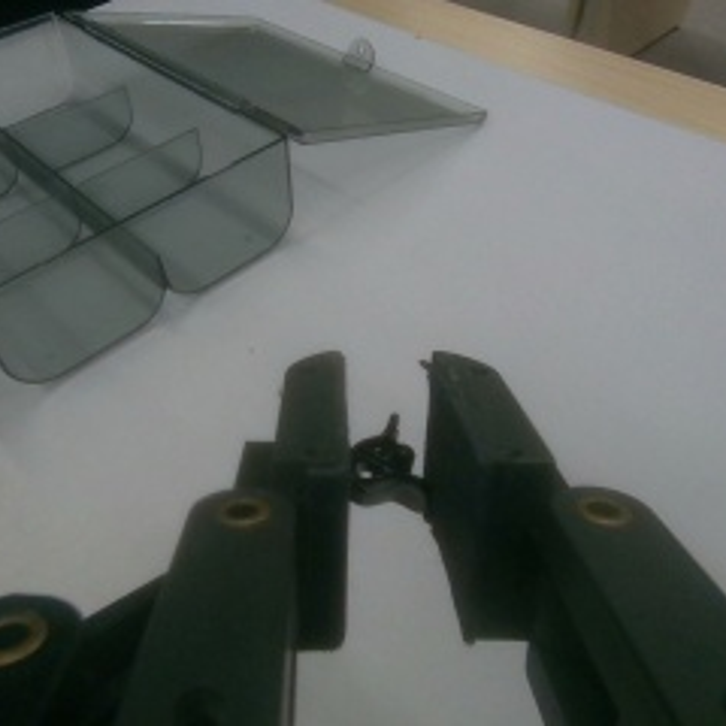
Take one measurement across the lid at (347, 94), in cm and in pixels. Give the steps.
Physical span ~ 17.0 cm
Edge pixels: (120, 48), (475, 121)
Apparent span = sqrt((475 - 120)**2 + (121 - 48)**2) = 362 px
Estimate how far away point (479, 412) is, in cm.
8.4
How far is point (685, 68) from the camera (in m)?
1.68
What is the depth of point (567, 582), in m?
0.06
